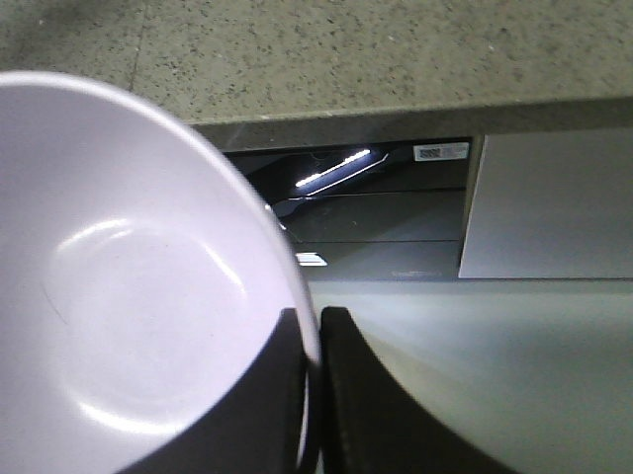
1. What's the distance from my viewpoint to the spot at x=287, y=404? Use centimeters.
In camera coordinates, the spot at x=287, y=404 has a depth of 7.6 cm.
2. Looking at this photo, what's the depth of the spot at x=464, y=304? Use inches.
The range from the camera to the spot at x=464, y=304 is 39.8 in.
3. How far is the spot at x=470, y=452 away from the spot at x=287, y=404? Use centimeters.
A straight line from the spot at x=470, y=452 to the spot at x=287, y=404 would be 2.7 cm long.
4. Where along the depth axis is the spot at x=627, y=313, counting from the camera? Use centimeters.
Relative to the camera, the spot at x=627, y=313 sits at a depth of 94.8 cm.
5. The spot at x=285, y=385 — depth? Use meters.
From the viewpoint of this photo, the spot at x=285, y=385 is 0.082 m away.
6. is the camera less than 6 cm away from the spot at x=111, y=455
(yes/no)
no
